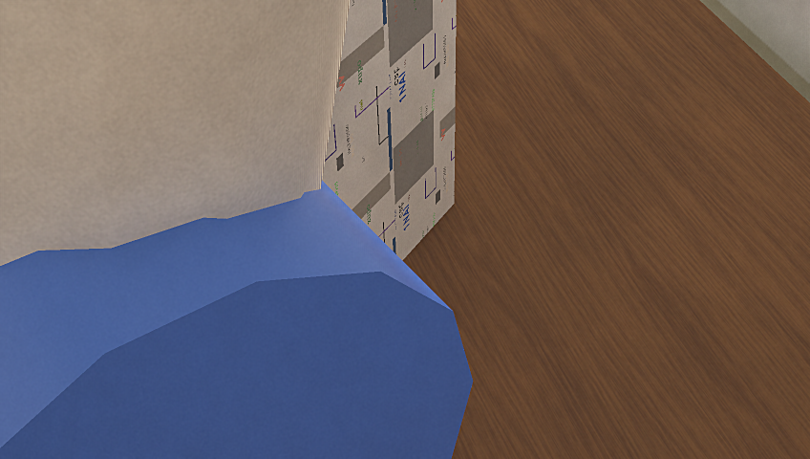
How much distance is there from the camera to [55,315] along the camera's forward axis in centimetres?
15.2

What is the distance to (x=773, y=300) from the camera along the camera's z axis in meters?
0.453

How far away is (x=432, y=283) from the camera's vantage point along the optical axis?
465 millimetres

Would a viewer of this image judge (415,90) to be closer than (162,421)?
No

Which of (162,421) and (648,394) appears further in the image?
(648,394)

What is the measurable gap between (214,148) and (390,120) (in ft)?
0.857

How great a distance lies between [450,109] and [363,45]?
0.291 feet

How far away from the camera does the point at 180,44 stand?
0.146m

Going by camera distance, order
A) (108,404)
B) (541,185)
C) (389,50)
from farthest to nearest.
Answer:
1. (541,185)
2. (389,50)
3. (108,404)

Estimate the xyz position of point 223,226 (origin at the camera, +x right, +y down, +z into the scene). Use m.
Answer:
(-0.028, -0.001, 0.165)

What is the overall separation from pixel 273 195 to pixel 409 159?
0.888 feet

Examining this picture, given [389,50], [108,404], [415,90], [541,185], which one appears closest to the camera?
[108,404]

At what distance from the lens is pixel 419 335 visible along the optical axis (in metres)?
0.186

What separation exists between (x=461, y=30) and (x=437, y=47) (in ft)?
0.609

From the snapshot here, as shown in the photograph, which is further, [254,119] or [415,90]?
[415,90]

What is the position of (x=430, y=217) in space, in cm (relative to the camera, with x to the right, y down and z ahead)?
(1.1, -0.5, 48.3)

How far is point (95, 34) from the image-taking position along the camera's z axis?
140 millimetres

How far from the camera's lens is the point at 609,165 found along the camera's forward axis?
1.704ft

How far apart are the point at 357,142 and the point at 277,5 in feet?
0.817

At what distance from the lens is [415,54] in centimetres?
41.5

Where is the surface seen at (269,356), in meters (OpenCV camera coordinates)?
(-0.021, 0.019, 0.166)

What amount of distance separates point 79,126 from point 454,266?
332mm

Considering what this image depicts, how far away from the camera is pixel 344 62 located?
0.372m
